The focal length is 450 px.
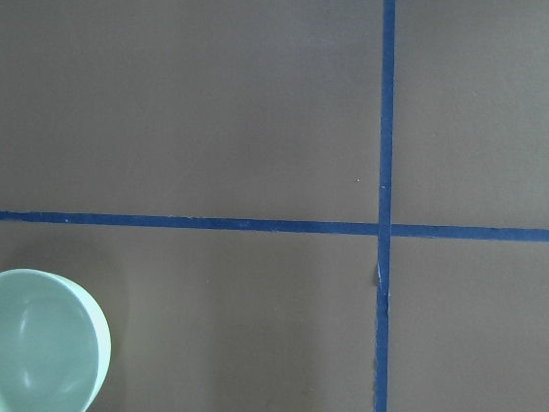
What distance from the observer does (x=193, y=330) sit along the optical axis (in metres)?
0.398

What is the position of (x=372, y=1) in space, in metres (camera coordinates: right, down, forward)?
(0.087, -0.181, 0.394)

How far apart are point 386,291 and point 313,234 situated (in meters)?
0.077

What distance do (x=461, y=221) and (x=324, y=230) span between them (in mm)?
113

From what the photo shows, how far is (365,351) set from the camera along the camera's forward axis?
0.377 meters

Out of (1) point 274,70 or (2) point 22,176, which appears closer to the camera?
(1) point 274,70

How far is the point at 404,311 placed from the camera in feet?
1.228

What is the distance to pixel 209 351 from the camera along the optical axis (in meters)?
0.395

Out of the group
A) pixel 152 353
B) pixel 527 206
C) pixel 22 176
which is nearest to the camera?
pixel 527 206

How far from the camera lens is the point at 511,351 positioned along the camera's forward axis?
361 mm

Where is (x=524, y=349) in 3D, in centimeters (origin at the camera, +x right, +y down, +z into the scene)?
(20.0, 11.4, 36.0)

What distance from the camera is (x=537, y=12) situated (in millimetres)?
375

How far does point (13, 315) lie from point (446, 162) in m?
0.403

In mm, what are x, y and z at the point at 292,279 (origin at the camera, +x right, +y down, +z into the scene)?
(16, 63, 388)

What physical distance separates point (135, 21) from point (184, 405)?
0.353m

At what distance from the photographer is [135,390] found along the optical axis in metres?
0.403

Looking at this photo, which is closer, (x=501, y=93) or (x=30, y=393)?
(x=501, y=93)

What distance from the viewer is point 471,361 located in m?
0.365

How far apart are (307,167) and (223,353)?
0.177 m

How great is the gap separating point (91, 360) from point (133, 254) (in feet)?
0.326

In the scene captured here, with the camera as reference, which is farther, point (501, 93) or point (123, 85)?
point (123, 85)

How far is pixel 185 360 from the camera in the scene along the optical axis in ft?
1.303

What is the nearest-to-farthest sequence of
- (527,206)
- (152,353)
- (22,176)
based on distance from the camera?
(527,206) → (152,353) → (22,176)
